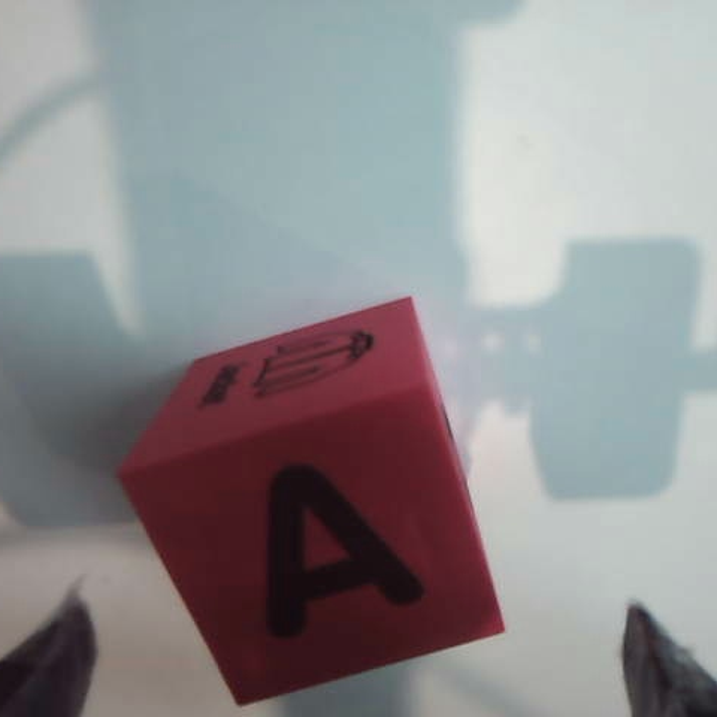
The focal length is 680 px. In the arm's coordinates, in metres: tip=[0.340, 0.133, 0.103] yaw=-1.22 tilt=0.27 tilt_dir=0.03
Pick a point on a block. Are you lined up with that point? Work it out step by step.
Block: pixel (295, 481)
Going straight down, the gripper lands at: (356, 566)
Offset right in the image ~ -0.009 m
Offset up in the image ~ 0.015 m
Image right, in the arm's axes = (cos(yaw), sin(yaw)) = (cos(-1.22), sin(-1.22)) = (0.344, -0.939)
Image up, in the arm's axes = (-sin(yaw), cos(yaw)) = (0.939, 0.344)
Move = offset right * image right + offset up * image up = -0.009 * (0.344, -0.939) + 0.015 * (0.939, 0.344) = (0.011, 0.014) m
New position = tip + move = (0.340, 0.133) + (0.011, 0.014) = (0.351, 0.147) m
Length of the move = sqrt(0.011**2 + 0.014**2) = 0.018 m
Lined up (within 0.02 m)? 0.018 < 0.02, so yes
